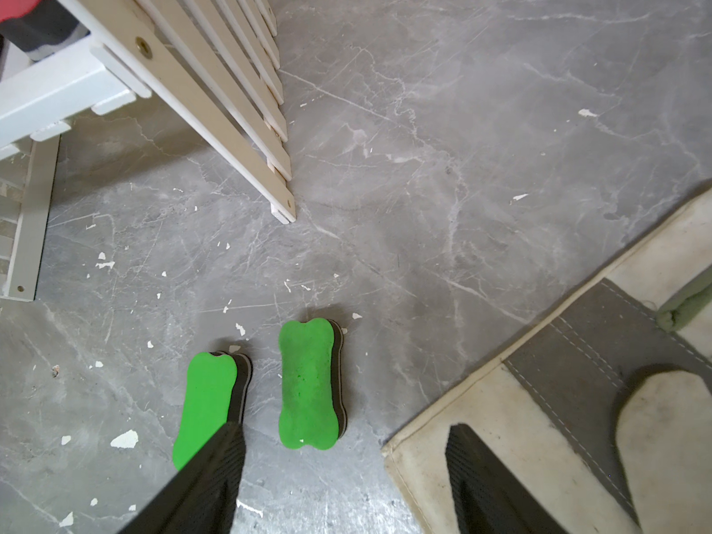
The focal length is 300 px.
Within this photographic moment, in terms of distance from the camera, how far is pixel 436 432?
175 millimetres

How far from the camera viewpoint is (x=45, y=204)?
0.992ft

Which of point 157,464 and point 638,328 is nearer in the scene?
point 638,328

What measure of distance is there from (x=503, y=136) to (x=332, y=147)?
0.414ft

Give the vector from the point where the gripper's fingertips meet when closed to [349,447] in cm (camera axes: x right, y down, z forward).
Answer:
(0.0, 5.5, 9.5)

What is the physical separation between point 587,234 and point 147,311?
1.081ft

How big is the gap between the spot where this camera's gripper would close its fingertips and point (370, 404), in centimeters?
10.4

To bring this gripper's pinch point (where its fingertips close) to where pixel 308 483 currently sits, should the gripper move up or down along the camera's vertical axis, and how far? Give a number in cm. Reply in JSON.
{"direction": "down", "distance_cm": 7.8}

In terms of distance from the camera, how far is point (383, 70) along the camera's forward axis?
0.255 m

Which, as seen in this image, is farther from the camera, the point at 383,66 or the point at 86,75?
the point at 383,66

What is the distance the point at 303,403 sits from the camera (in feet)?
0.595

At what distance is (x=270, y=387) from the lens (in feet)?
0.688

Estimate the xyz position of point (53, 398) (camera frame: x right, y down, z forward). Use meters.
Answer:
(-0.267, 0.108, 0.249)

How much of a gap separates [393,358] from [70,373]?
0.284 m

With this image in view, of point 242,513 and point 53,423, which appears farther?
point 53,423

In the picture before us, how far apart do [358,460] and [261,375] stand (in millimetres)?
85

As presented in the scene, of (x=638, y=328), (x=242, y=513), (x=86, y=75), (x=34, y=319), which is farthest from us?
(x=34, y=319)

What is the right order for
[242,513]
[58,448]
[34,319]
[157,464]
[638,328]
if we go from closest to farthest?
[638,328]
[242,513]
[157,464]
[58,448]
[34,319]

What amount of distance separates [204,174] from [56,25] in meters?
0.155

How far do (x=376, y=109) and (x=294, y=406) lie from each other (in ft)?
0.712

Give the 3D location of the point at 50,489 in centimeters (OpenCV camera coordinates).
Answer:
(-24.8, 16.8, 22.7)

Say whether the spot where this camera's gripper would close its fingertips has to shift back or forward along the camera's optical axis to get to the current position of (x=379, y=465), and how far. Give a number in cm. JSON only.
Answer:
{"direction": "forward", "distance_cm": 8.9}

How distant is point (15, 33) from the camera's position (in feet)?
0.403

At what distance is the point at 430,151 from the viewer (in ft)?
0.746

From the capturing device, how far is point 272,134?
0.225 metres

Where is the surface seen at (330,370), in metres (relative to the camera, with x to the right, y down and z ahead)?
(-0.016, 0.059, 0.184)

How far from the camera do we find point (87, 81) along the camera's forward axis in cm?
10.7
